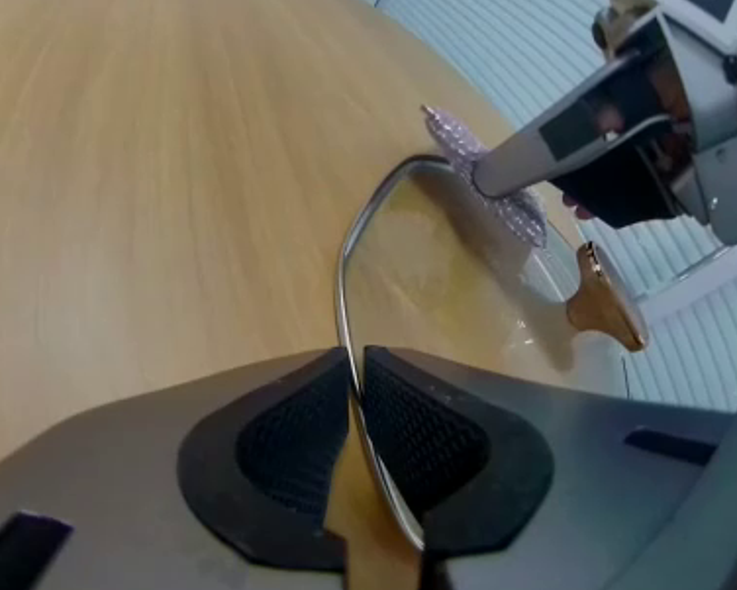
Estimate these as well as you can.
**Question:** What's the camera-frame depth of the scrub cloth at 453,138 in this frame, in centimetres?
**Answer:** 16.3 centimetres

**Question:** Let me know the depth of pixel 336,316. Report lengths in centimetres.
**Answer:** 14.3 centimetres

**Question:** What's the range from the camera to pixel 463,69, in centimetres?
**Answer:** 50.6 centimetres

